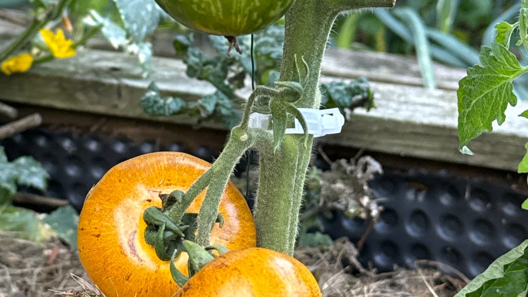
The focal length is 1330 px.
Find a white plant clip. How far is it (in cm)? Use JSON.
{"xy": [310, 119], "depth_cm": 49.2}
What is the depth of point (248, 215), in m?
0.510
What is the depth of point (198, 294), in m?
0.440
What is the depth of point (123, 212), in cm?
50.4
